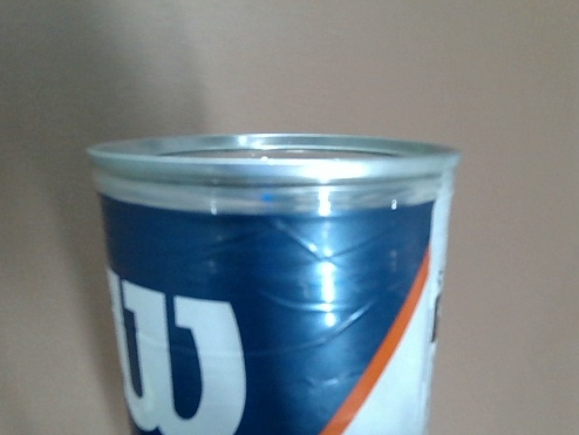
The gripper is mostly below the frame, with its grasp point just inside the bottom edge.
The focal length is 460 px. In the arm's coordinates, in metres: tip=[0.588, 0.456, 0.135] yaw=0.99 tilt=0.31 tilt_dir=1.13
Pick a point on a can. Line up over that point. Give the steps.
Can: at (276, 259)
Spot straight below the gripper: (239, 339)
Gap right in the image ≈ -0.020 m (measured in the arm's xy plane; from this camera angle, the point appears right of the landing spot)
Gap up in the image ≈ 0.066 m
Image right, in the arm's axes = (cos(yaw), sin(yaw)) = (cos(0.99), sin(0.99)) = (0.549, 0.836)
Image up, in the arm's axes = (-sin(yaw), cos(yaw)) = (-0.836, 0.549)
Move = gap right · image right + gap up · image up = -0.020 · (0.549, 0.836) + 0.066 · (-0.836, 0.549) = (-0.066, 0.020) m
Goal = tip + move = (0.588, 0.456) + (-0.066, 0.020) = (0.522, 0.476) m
Distance to move = √((-0.066)² + 0.020²) = 0.069 m
Lined up before moving (within 0.02 m)? 0.069 ≥ 0.02, so no
